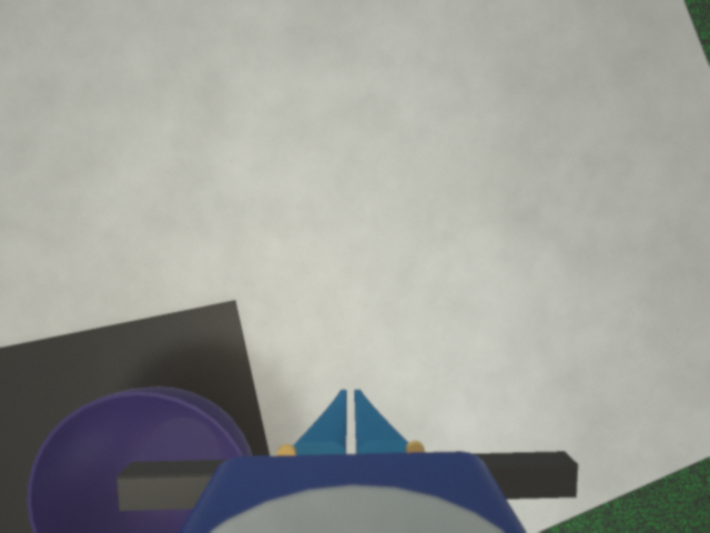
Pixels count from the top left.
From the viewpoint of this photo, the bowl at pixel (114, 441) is 29.5 centimeters away.
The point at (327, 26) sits 29.7 centimeters from the camera.
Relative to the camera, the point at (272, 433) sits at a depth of 31.5 centimeters.
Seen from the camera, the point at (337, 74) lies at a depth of 29.9 centimeters.
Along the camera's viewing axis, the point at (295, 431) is 31.5 centimeters out.
